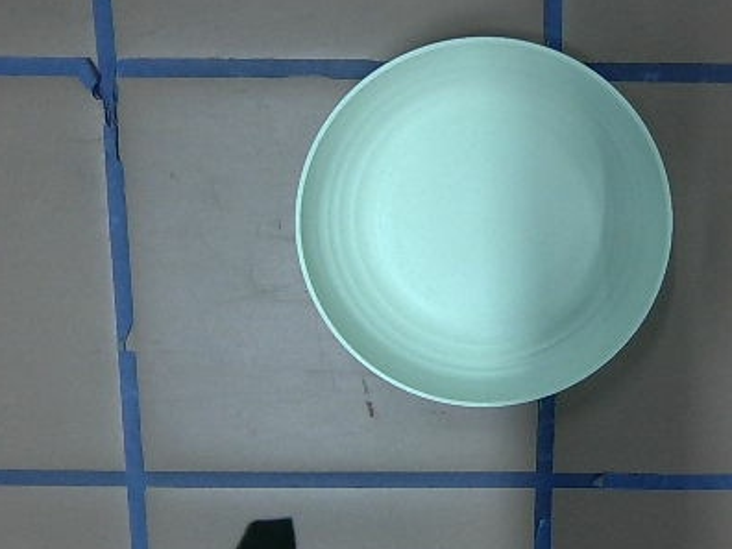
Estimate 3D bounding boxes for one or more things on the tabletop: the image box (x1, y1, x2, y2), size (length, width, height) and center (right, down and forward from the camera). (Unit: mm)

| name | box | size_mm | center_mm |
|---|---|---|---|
| light green plate | [296, 37, 673, 407] | [194, 193, 25] | [64, -27, 464] |

